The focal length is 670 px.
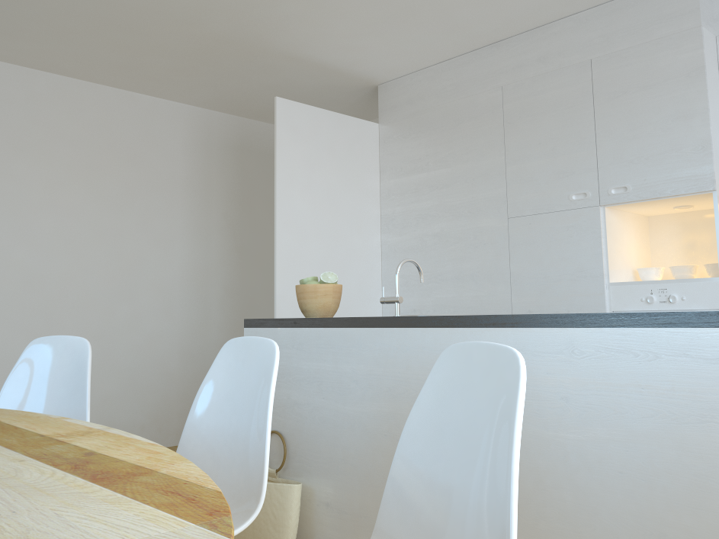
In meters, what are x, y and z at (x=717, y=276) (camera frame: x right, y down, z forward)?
(1.88, 0.03, 3.57)

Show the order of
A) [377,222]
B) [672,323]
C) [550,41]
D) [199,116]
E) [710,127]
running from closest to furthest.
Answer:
[672,323] < [710,127] < [550,41] < [377,222] < [199,116]

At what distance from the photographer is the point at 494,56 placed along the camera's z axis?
4.30 metres

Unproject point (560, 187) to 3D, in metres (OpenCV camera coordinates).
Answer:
(1.17, -0.48, 3.94)

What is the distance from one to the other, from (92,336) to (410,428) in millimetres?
4043

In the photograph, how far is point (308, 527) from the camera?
2681 mm

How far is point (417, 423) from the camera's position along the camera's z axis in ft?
4.25

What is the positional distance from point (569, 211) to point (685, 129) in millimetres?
752

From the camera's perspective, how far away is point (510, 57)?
4210 mm

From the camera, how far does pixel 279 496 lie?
2.62m

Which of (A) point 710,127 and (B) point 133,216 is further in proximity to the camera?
(B) point 133,216

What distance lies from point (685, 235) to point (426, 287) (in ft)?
5.35

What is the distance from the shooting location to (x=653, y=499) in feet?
5.69

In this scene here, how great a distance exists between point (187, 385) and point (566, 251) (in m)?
3.08

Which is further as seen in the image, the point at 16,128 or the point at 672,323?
the point at 16,128

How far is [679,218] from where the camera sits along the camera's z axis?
13.1 feet

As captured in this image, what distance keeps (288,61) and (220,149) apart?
135 cm

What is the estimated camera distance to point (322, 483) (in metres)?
2.63

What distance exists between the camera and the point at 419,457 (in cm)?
127

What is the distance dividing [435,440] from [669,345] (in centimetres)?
80

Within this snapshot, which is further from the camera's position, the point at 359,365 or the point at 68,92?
the point at 68,92

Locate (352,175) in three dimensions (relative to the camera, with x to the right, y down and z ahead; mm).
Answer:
(-49, -673, 4812)

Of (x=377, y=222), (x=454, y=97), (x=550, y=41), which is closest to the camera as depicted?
(x=550, y=41)
